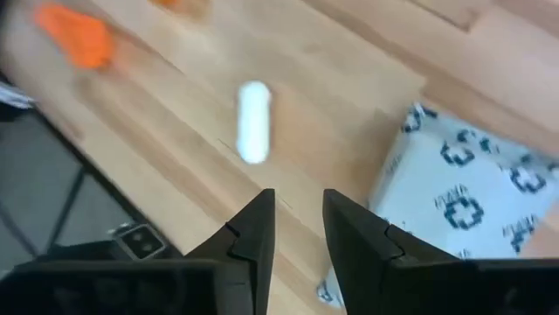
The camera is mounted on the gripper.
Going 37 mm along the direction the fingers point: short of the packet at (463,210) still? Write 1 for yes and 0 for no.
1
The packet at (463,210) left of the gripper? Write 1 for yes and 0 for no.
0
